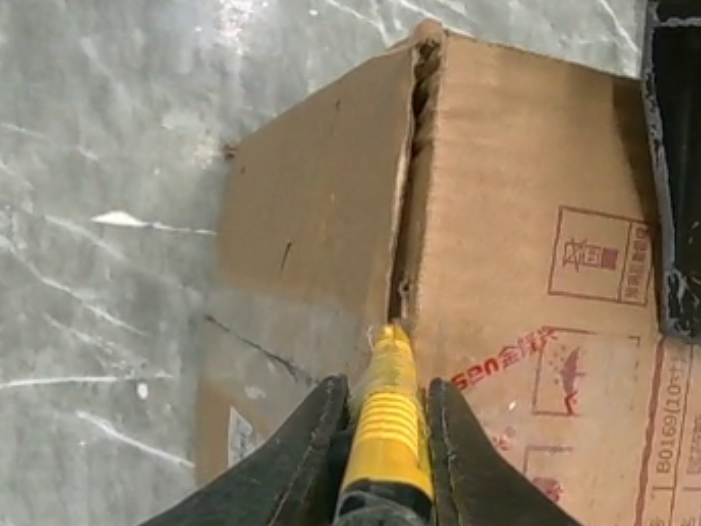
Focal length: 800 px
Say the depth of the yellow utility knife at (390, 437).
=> 0.108 m
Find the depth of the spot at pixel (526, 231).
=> 0.189 m
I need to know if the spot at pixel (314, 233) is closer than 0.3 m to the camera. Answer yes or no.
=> Yes
